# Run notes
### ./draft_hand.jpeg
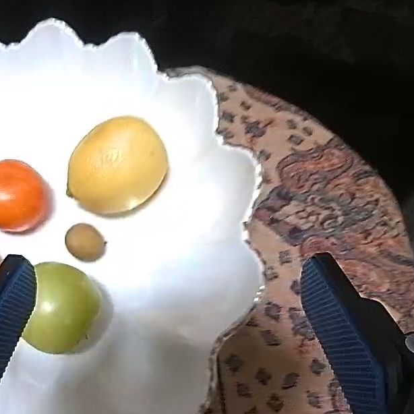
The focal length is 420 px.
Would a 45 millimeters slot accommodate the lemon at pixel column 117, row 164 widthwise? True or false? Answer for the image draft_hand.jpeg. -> false
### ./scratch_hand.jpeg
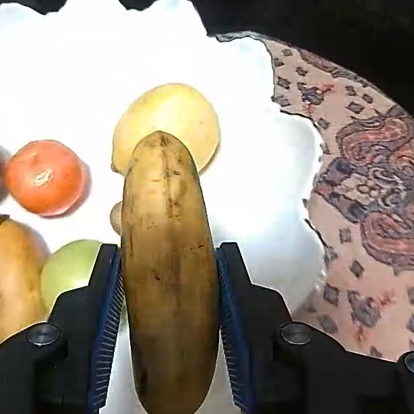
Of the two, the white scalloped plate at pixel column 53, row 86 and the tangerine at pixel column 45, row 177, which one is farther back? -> the white scalloped plate
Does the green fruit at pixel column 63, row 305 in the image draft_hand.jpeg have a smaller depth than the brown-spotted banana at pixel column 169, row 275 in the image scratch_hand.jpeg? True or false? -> false
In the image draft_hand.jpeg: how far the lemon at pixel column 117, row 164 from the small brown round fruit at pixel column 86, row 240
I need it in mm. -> 48 millimeters
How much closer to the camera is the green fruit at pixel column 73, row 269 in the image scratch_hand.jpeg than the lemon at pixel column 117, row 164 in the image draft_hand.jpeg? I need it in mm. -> 50 millimeters
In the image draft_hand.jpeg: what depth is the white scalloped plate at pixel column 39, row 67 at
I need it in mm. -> 285 millimeters
